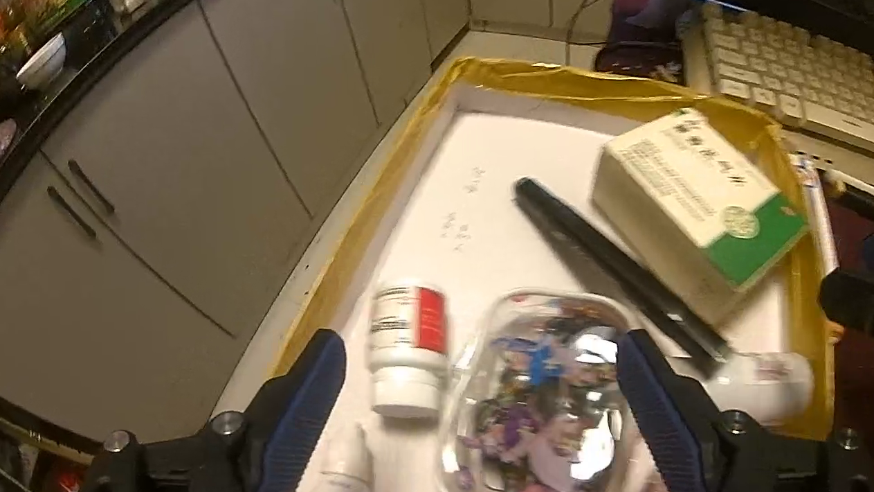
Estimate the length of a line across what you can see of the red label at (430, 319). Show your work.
Actual span ≈ 2.6 cm
Edges: (430, 289), (430, 350)
Apparent span = 350 - 289 = 61 px
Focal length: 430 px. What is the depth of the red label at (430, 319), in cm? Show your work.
Depth = focal length · actual span / apparent span = 430 · 2.6 / 61 = 18.3 cm
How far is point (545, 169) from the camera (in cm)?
25.8
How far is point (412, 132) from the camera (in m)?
0.24
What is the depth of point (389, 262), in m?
0.23
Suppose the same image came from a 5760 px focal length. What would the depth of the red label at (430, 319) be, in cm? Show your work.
Depth = focal length · actual span / apparent span = 5760 · 2.6 / 61 = 245.5 cm
